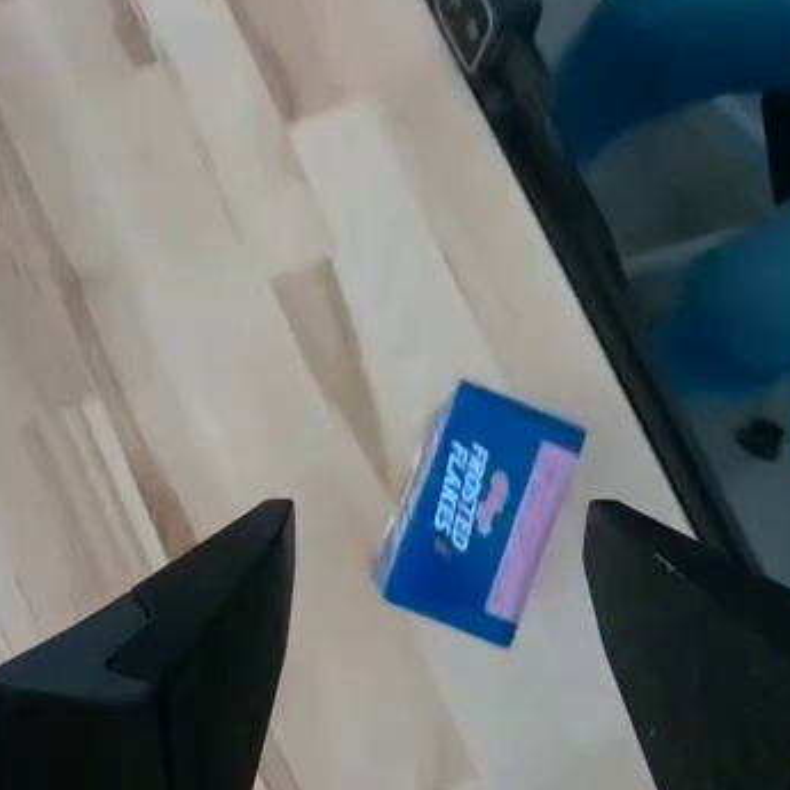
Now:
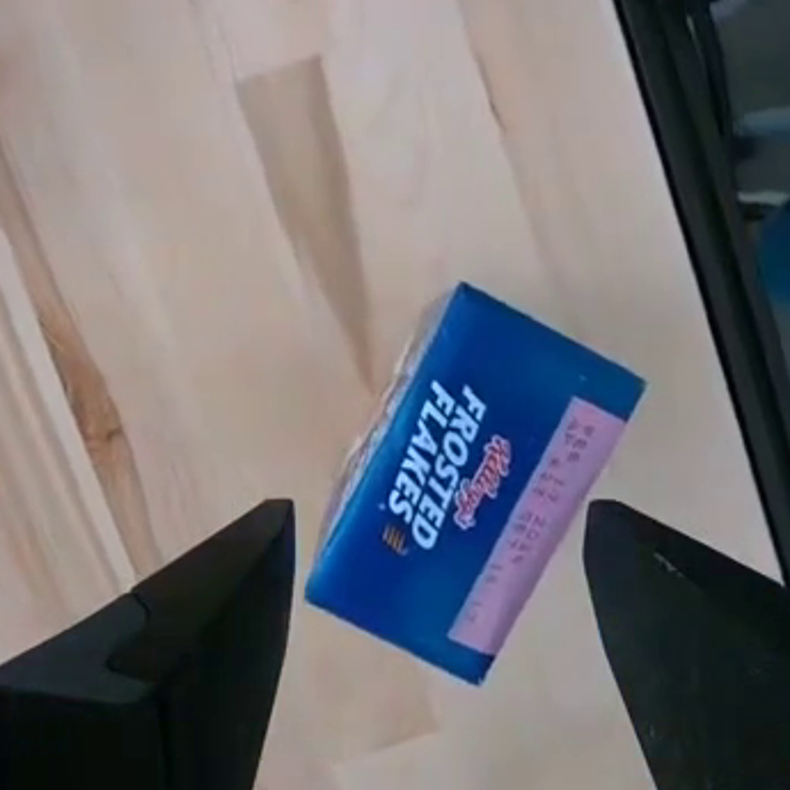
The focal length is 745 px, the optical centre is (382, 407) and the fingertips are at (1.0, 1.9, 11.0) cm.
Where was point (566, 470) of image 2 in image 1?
[545, 490]
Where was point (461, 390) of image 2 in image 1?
[471, 444]
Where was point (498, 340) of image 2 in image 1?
[490, 411]
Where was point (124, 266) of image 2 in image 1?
[194, 418]
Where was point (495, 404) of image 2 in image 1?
[494, 450]
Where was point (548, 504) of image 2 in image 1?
[537, 513]
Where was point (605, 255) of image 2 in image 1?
[550, 372]
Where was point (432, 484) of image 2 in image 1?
[461, 507]
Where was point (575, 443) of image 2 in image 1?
[548, 471]
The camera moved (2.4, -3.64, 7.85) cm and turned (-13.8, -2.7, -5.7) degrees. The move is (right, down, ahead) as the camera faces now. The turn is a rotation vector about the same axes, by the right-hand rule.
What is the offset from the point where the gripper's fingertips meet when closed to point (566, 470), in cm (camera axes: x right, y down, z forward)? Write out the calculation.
Match in image 1: (545, 490)
Lens distortion: small
Without the rotation = (545, 490) rotated by (13.8, 2.7, 5.7) degrees = (582, 328)
Disparity in y = 328 - 470 = -142 px
Pixels from centre = 328 - 407 = -79 px
Depth = (focal length * move down - pixels from centre * move ahead) / disparity = (745 * (-3.64) - (-79) * 7.85) / (-142) = (-2711.8 - (-620.15)) / (-142) = -2091.65 / (-142) = 14.7 cm
Right of the camera = (x - centre x) * depth / focal length = (566 - 382) * 14.7 / 745 = 3.6 cm
Down from the camera = (y - centre y) * depth / focal length = (470 - 407) * 14.7 / 745 = 1.2 cm
Offset = (right, down, depth) - fingertips = (3.6, 1.2, 14.7) - (1.0, 1.9, 11.0) = (2.6, -0.7, 3.7) cm
Between the fingers? no
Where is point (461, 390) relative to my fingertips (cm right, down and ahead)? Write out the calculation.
Match in image 1: (471, 444)
Lens distortion: small
Without the rotation = (471, 444) rotated by (13.8, 2.7, 5.7) degrees = (514, 273)
Disparity in y = 273 - 390 = -117 px
Pixels from centre = 273 - 407 = -134 px
Depth = (focal length * move down - pixels from centre * move ahead) / disparity = (745 * (-3.64) - (-134) * 7.85) / (-117) = (-2711.8 - (-1051.9)) / (-117) = -1659.9 / (-117) = 14.2 cm
Right of the camera = (x - centre x) * depth / focal length = (461 - 382) * 14.2 / 745 = 1.5 cm
Down from the camera = (y - centre y) * depth / focal length = (390 - 407) * 14.2 / 745 = -0.3 cm
Offset = (right, down, depth) - fingertips = (1.5, -0.3, 14.2) - (1.0, 1.9, 11.0) = (0.5, -2.2, 3.2) cm
Between the fingers? no
